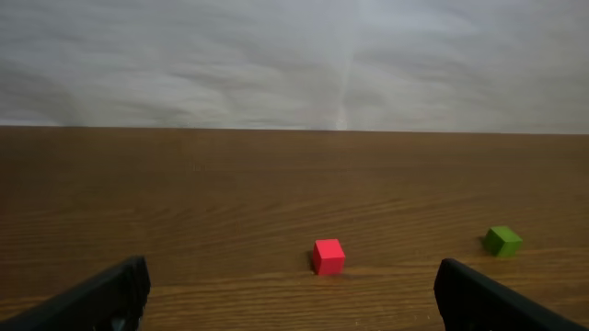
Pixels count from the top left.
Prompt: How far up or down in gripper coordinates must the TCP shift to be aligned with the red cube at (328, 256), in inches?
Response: 5.8 in down.

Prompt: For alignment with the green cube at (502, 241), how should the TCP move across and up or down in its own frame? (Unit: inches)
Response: 10.0 in to the right / 6.6 in down.

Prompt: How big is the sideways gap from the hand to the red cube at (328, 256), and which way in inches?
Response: 1.4 in to the right.

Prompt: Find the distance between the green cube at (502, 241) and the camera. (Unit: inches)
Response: 14.2 in.

